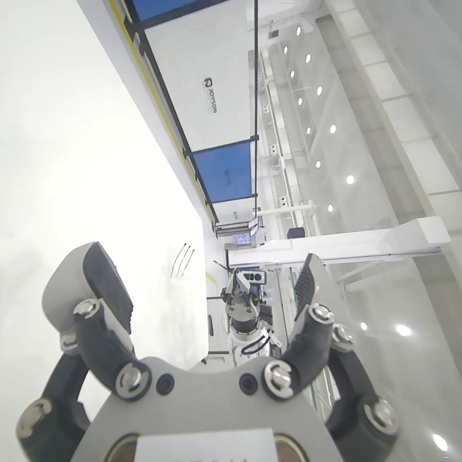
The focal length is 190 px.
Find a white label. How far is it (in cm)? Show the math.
Position in the image: (238, 445)
Endpoints: (137, 445), (274, 445)
Size in pixels = 274 − 137 = 137 px
True size ≈ 3.3 cm
Depth = focal length × true size ÷ size in pixels = 190 × 3.3 ÷ 137 = 4.6 cm
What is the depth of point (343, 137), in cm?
381.4
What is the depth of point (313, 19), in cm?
376.7
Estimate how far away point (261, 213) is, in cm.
416.2
